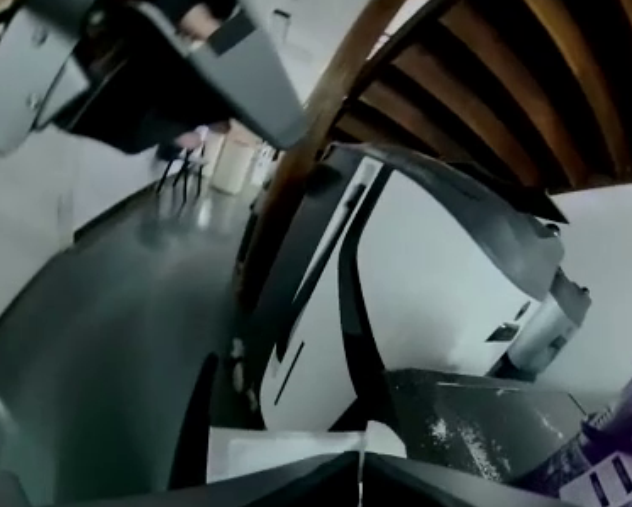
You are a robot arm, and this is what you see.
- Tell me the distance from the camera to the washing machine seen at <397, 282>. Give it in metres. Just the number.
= 0.428
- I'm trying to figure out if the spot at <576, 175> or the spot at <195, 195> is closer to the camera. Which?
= spot at <576, 175>
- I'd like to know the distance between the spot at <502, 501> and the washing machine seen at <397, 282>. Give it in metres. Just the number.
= 0.403
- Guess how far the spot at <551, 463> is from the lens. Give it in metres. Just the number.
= 0.101
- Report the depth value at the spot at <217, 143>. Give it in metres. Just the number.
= 3.769
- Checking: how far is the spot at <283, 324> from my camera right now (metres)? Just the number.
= 0.678
